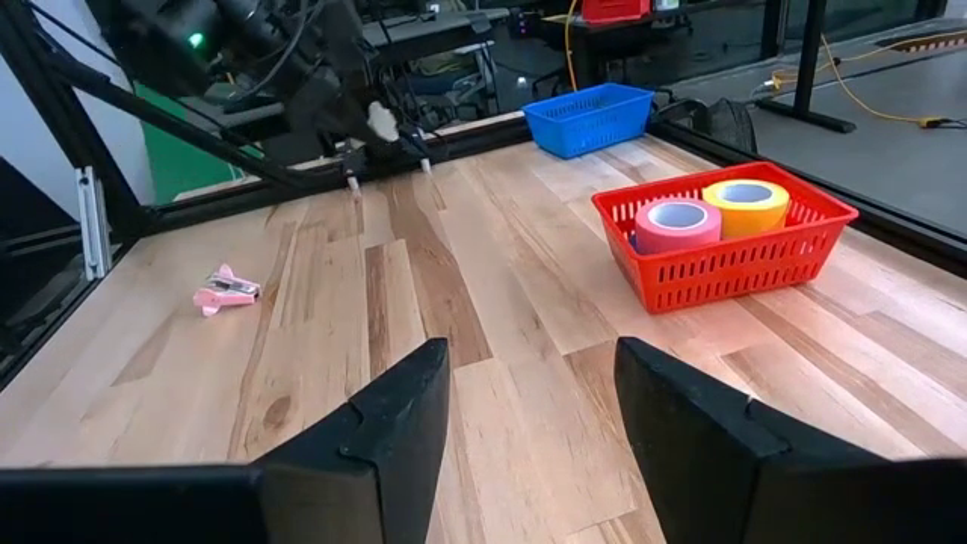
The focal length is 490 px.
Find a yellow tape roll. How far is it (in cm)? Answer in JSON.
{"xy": [750, 201], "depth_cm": 37.3}
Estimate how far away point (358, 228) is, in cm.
57.9
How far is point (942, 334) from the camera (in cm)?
29.3
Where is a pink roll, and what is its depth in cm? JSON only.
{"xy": [676, 221], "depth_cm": 36.4}
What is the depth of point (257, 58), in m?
0.437
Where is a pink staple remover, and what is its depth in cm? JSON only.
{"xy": [227, 289], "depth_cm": 47.5}
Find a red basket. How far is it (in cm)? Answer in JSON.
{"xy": [683, 278], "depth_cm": 33.9}
